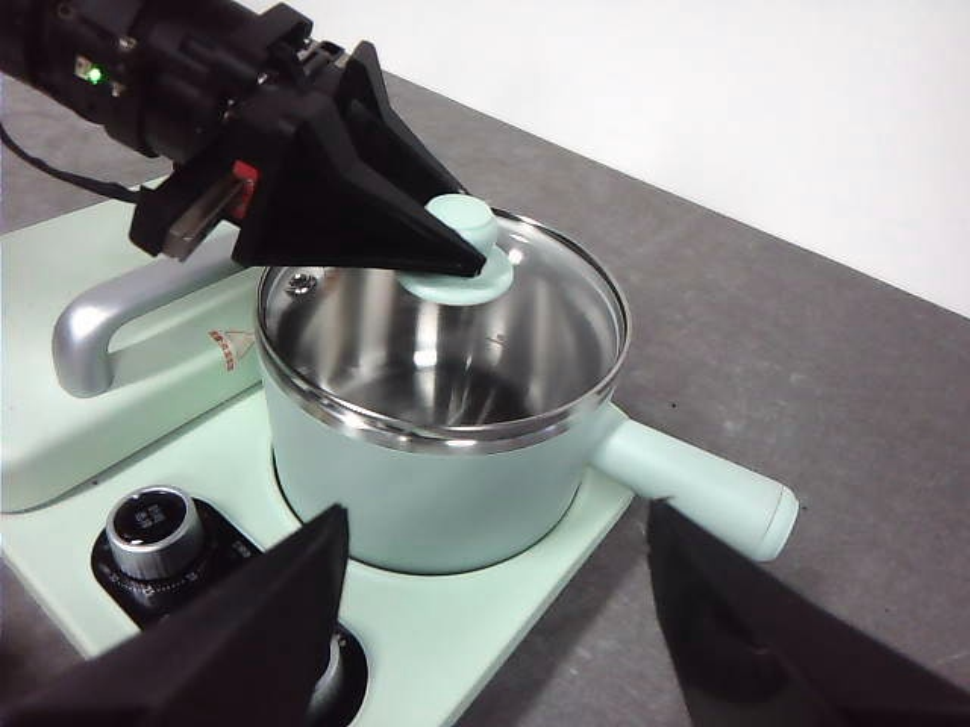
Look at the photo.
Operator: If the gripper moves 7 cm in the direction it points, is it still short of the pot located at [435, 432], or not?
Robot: Yes.
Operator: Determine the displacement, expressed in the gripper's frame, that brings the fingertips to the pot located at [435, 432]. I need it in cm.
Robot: Left by 2.2 cm / down by 3.7 cm / forward by 10.8 cm.
